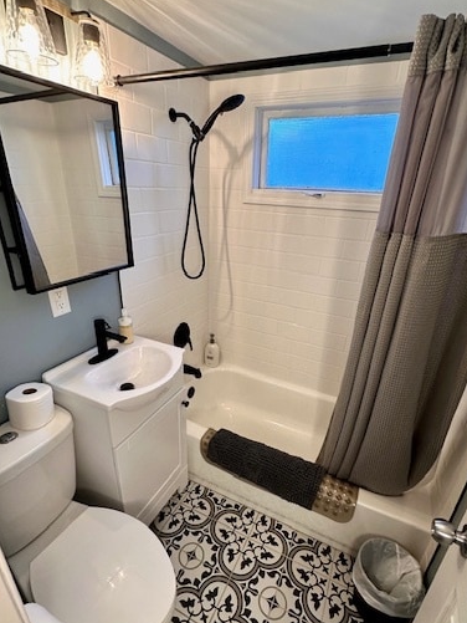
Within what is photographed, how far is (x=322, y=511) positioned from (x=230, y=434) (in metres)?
0.58

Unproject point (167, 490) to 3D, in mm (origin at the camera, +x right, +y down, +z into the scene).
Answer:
(-331, 894, 1609)

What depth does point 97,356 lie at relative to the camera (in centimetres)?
141

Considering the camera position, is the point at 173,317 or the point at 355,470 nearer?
the point at 355,470

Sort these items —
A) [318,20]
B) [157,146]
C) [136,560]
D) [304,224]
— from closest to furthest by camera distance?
[136,560]
[318,20]
[157,146]
[304,224]

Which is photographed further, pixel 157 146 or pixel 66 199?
pixel 157 146

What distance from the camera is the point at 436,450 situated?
1.42 meters

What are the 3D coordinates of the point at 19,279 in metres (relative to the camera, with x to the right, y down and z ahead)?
(-0.72, -0.11, 1.12)

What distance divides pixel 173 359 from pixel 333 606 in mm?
1223

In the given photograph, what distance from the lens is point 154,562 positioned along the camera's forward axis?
3.56ft

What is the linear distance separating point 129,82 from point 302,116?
1.00 m

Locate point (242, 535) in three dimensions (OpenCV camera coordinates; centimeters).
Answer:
(5, 110, 158)

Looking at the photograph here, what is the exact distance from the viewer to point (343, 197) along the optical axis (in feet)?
5.89

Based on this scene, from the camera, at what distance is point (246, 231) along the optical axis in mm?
2101

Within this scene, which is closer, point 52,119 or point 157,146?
point 52,119

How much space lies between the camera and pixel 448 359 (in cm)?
135

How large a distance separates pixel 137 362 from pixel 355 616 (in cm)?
139

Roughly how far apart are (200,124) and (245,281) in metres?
0.95

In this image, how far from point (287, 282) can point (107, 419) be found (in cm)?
134

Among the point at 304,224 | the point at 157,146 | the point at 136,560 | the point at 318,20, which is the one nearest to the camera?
the point at 136,560

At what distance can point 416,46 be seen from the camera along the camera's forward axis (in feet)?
3.37

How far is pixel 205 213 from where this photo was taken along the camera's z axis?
2.12m

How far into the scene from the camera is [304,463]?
165cm
